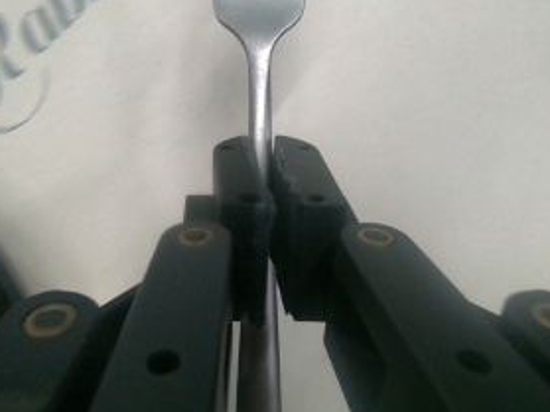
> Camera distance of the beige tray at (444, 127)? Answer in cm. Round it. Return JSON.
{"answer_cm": 16}
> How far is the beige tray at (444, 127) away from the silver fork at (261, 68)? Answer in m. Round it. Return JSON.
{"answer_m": 0.08}
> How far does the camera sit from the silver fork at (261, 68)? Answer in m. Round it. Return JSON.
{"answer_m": 0.12}
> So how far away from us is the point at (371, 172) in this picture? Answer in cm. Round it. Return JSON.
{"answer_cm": 15}
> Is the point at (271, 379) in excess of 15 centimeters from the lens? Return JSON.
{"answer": false}
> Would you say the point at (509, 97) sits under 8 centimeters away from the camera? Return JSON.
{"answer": false}
